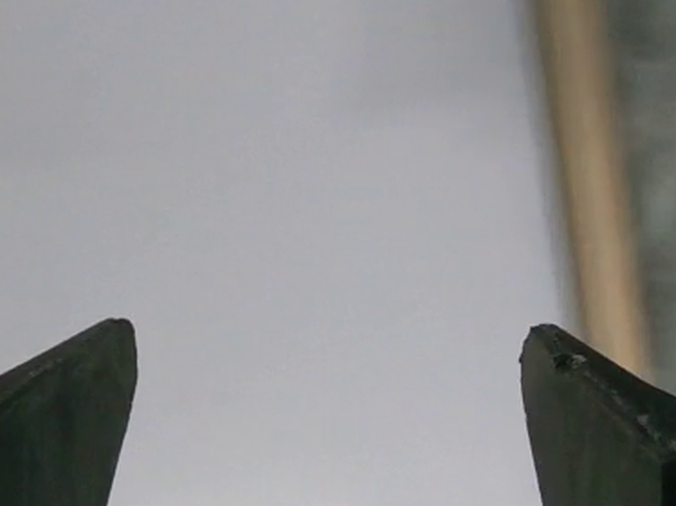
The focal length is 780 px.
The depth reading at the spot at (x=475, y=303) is 310 millimeters.
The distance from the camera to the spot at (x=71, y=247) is 333 millimeters.
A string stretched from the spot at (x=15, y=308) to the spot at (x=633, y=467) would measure 304 millimeters.
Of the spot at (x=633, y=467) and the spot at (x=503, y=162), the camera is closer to the spot at (x=633, y=467).
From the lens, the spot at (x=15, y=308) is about 338 millimeters away.
